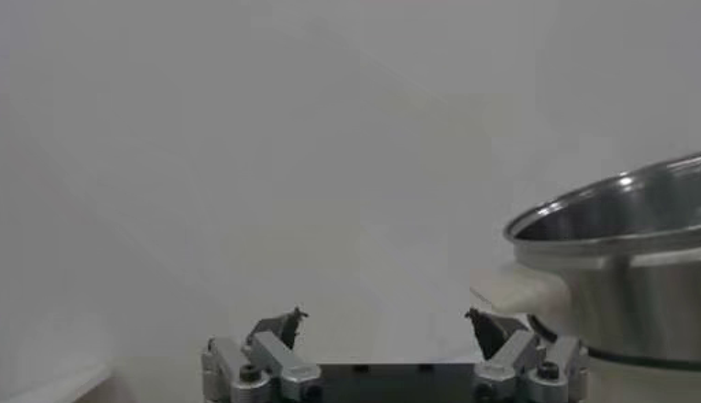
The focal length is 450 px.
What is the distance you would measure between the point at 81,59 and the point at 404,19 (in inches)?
18.55

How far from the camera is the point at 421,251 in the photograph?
681 mm

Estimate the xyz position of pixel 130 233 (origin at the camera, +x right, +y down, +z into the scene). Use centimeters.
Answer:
(-32.7, 4.8, 67.6)

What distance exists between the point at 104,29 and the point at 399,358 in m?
0.650

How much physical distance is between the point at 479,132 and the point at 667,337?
1.568 feet

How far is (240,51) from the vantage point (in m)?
0.662

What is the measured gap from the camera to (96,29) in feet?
2.163

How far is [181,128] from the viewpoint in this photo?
66.8cm

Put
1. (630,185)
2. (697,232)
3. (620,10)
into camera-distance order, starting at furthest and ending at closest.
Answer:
1. (620,10)
2. (630,185)
3. (697,232)

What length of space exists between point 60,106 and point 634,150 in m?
0.851

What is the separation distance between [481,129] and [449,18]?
0.167 metres

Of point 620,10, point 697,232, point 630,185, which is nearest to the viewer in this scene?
point 697,232

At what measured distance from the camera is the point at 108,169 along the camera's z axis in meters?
0.670

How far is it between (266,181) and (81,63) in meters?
0.314

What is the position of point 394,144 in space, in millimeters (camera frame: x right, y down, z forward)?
(67, -84, 671)

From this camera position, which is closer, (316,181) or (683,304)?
(683,304)

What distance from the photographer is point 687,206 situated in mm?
400

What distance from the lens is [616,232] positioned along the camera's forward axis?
42.0cm

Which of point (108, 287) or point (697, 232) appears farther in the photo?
point (108, 287)

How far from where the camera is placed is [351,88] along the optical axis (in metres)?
0.666

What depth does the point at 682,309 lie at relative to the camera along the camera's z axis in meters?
0.218

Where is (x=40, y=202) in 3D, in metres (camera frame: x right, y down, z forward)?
(-0.458, 0.001, 0.672)
